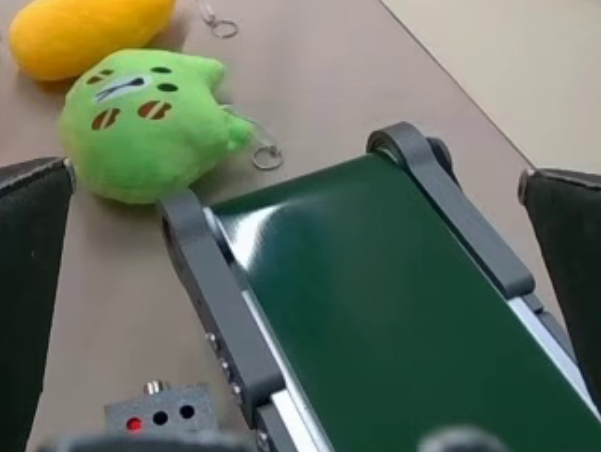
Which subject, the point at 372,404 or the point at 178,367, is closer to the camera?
the point at 372,404

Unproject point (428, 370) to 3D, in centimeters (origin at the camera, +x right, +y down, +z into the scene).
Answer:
(4.3, 4.9, 26.1)

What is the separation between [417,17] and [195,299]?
0.276 meters

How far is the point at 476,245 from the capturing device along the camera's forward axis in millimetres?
291

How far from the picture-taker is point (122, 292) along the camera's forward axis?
0.328 meters

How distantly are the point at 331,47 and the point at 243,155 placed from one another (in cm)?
11.2

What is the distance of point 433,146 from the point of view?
326 millimetres

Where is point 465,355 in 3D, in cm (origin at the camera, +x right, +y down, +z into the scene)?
(5.7, 4.4, 26.5)

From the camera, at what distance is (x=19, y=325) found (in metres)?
0.077

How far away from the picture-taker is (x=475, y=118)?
0.414 m

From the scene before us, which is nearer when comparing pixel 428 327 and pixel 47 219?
pixel 47 219

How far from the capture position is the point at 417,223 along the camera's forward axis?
30.1 centimetres

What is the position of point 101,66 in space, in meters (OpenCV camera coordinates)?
(-0.100, -0.081, 0.361)

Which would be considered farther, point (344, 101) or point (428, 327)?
point (344, 101)

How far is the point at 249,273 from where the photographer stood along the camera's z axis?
280 millimetres

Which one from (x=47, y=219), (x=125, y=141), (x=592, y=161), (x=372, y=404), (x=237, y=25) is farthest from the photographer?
(x=237, y=25)

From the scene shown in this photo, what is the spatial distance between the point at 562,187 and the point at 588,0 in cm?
44.9

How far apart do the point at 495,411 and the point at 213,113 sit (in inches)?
7.36

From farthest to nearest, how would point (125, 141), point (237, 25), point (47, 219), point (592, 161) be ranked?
point (237, 25)
point (592, 161)
point (125, 141)
point (47, 219)

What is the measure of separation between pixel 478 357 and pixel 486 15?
286mm

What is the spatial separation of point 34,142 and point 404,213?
20.4 cm

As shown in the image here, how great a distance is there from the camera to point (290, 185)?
308 mm

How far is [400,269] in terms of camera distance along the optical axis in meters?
0.286
